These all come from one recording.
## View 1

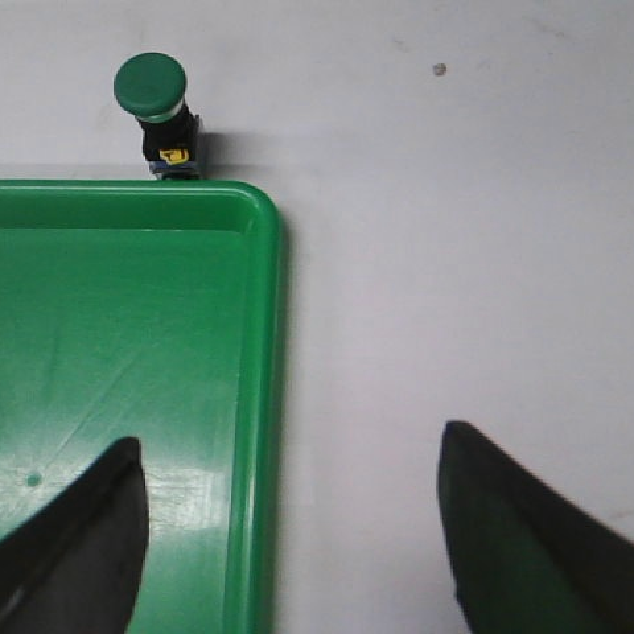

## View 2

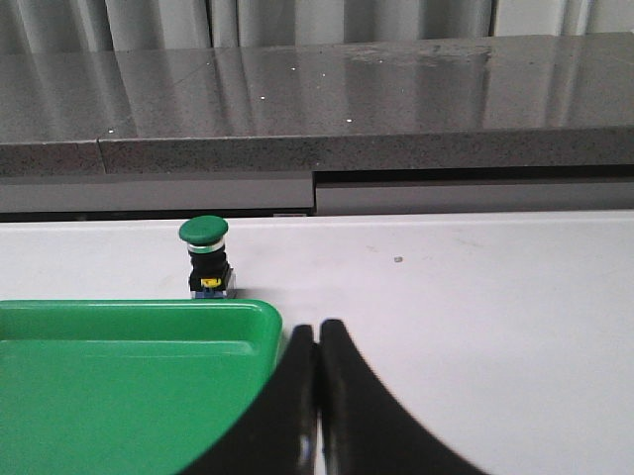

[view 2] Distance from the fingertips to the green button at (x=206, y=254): 11 inches.
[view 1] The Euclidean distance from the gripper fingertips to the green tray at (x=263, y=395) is 8 inches.
